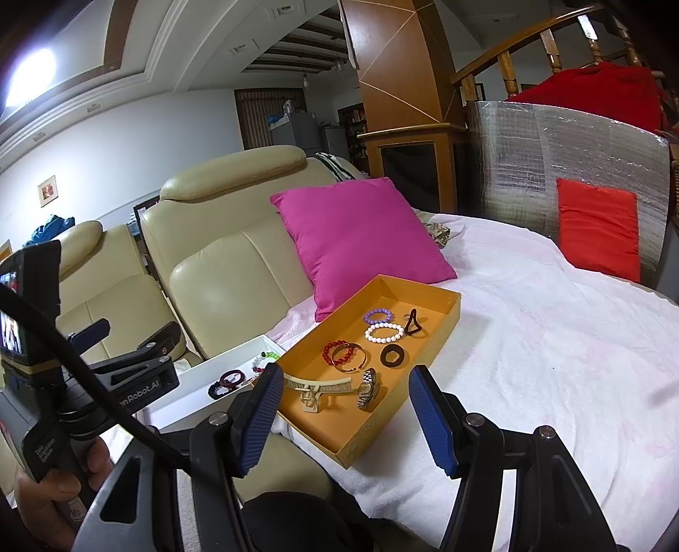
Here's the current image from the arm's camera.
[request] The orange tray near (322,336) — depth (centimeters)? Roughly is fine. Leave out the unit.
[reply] 49
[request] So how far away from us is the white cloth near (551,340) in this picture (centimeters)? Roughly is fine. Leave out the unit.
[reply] 38
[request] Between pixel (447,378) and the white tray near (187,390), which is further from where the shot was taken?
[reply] white tray near (187,390)
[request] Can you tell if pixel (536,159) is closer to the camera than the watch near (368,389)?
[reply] No.
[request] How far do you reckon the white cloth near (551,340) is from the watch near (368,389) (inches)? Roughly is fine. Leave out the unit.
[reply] 14
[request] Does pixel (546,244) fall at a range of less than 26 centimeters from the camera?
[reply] No.
